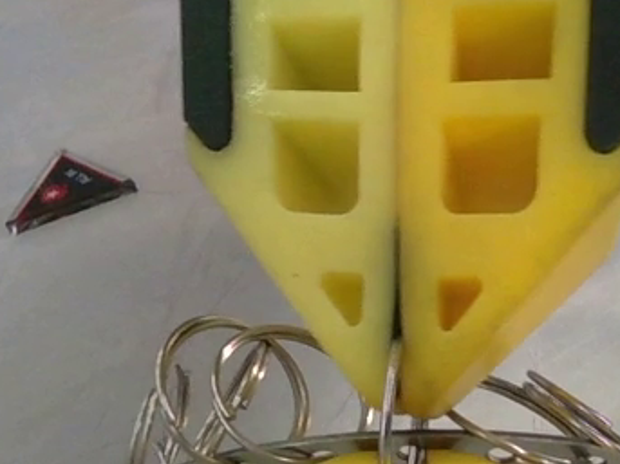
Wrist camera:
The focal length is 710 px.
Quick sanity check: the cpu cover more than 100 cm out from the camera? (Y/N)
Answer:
I don't see the cpu cover anywhere in the frame.
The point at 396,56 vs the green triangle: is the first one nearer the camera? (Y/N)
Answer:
I can't answer that: there isn't a green triangle in the photo.
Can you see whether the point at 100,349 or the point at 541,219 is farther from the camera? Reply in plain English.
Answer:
Given the point at 100,349 and the point at 541,219, the farther one from the lens is the point at 100,349.
